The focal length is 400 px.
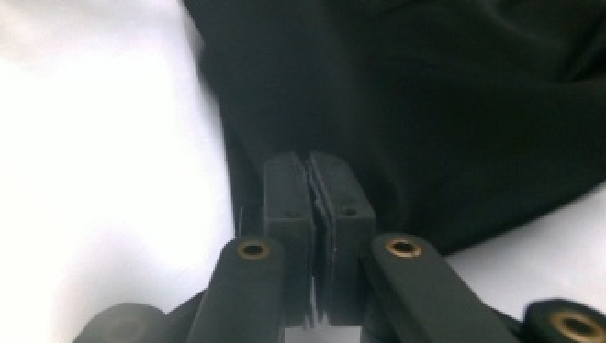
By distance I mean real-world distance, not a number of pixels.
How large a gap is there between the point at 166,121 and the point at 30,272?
0.071 m

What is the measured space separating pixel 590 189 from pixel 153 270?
14.5 cm

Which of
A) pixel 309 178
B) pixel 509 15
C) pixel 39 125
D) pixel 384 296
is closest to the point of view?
pixel 384 296

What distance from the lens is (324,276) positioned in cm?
8.1

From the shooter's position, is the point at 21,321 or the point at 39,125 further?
the point at 39,125

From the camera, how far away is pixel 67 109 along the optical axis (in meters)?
0.155

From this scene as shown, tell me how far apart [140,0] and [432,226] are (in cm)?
16.1

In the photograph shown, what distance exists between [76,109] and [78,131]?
0.011 metres

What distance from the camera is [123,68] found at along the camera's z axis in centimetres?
16.4

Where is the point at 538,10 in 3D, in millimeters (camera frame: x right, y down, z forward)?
(104, -72, 184)

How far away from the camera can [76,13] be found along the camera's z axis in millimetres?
176

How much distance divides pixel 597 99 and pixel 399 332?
0.455 feet

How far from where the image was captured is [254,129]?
139 millimetres

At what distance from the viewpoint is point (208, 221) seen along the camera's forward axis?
13.0 cm

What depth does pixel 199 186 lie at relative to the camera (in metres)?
0.136

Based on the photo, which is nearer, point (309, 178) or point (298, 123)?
point (309, 178)

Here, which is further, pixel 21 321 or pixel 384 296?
pixel 21 321

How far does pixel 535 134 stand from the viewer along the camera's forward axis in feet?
0.486

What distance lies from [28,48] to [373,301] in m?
0.184

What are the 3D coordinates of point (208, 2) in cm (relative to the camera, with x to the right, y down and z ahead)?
(-4.2, -7.5, 17.3)

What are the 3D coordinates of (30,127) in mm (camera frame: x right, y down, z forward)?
(-110, -18, 151)

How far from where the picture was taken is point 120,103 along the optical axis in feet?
0.514

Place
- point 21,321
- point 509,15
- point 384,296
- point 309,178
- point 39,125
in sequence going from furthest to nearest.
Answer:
point 509,15
point 39,125
point 21,321
point 309,178
point 384,296
